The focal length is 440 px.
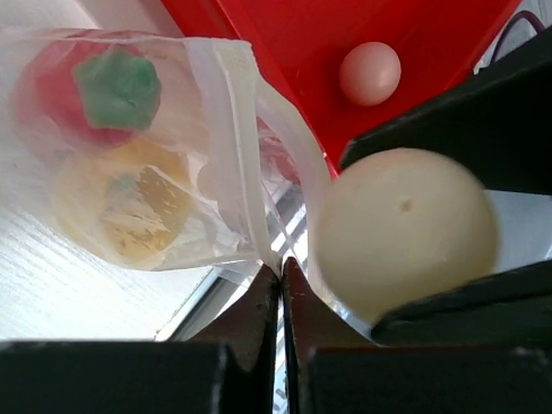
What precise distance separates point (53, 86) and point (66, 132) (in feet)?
0.079

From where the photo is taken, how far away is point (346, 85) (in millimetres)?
342

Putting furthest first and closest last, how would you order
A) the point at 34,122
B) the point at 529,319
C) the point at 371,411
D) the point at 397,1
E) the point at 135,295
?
the point at 397,1 → the point at 135,295 → the point at 34,122 → the point at 529,319 → the point at 371,411

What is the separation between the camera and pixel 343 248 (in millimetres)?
106

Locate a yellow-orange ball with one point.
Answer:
[128,205]

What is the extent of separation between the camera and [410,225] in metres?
0.100

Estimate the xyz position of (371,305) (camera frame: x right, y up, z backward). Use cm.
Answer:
(2.3, -2.3, -10.4)

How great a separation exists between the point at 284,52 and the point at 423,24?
0.164 meters

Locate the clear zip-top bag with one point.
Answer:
(134,154)

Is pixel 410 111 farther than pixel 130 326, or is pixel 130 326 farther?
pixel 130 326

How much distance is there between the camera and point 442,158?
0.111 metres

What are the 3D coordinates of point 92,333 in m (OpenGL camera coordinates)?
(-0.113, -0.077, -0.269)

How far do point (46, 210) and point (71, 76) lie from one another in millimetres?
73

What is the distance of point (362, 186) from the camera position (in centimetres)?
10.7

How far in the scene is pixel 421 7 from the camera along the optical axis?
0.412m

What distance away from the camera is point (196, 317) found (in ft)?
1.034

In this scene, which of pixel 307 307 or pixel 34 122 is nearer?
pixel 307 307

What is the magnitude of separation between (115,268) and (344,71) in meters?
0.219

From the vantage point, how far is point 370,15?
37.4cm
